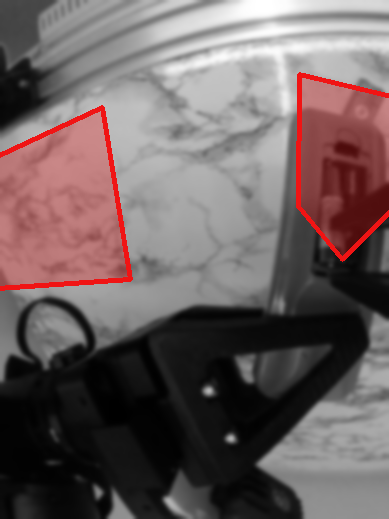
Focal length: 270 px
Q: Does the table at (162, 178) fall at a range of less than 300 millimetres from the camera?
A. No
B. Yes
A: B.
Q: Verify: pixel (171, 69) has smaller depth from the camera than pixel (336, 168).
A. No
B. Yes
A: A.
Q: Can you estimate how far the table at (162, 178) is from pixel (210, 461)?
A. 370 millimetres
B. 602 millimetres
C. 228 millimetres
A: C.
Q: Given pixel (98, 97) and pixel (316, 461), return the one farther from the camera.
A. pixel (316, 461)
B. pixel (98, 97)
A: A.
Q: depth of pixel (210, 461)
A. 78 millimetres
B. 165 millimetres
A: A.
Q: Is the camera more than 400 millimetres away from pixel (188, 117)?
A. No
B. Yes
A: A.
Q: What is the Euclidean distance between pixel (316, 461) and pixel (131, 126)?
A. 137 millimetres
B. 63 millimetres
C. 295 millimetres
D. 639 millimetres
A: D.
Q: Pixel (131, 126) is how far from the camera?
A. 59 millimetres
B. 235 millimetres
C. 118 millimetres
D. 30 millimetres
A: B.
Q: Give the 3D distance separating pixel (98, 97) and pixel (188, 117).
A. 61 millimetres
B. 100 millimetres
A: B.
